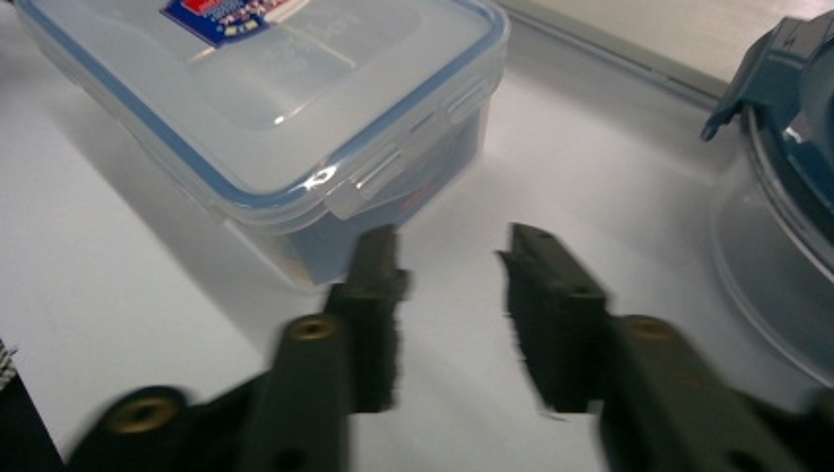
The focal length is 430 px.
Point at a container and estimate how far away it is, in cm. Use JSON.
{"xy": [774, 195], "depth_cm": 11.6}
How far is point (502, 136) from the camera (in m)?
0.218
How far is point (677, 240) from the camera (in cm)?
18.1
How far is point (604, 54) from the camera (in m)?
0.240
